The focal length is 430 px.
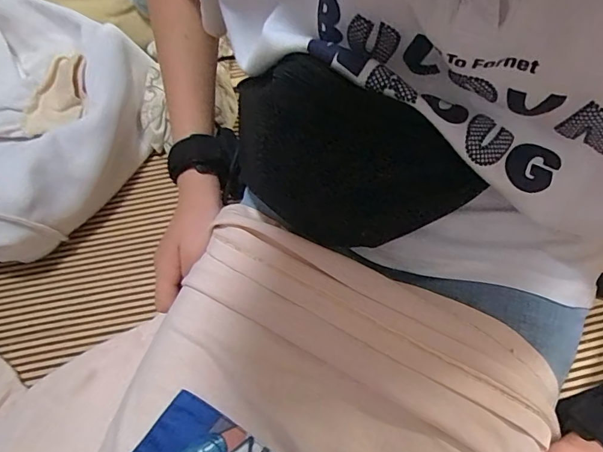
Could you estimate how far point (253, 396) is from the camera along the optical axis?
0.927 ft

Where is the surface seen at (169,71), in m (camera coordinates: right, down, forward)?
(-0.118, -0.139, 0.418)

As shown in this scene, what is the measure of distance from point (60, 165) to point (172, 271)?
0.180 metres

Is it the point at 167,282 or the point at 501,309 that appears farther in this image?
the point at 167,282

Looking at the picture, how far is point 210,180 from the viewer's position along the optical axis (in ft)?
1.326

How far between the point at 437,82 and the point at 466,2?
71 millimetres

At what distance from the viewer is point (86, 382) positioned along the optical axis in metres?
0.406

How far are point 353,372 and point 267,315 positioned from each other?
0.074m

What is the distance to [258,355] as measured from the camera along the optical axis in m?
0.292

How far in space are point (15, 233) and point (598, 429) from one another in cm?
53.3

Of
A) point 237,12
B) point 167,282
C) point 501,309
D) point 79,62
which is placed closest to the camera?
point 501,309

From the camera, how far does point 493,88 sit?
24.0 cm

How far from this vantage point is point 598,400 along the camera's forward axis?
0.282m

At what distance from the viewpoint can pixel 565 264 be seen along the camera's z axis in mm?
309

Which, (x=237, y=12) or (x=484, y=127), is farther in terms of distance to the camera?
(x=237, y=12)

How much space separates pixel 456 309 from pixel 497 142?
11.6 centimetres

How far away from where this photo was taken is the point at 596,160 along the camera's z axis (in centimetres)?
25.1

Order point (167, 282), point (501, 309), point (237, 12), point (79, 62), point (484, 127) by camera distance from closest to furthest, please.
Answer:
1. point (484, 127)
2. point (501, 309)
3. point (237, 12)
4. point (167, 282)
5. point (79, 62)

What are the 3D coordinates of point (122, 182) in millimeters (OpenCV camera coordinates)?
(-219, -50, 557)

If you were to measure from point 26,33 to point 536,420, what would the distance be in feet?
2.417

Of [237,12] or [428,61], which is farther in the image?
[237,12]

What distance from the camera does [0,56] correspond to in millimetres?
621

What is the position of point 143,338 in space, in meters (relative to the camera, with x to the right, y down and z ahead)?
(-0.157, 0.116, 0.434)
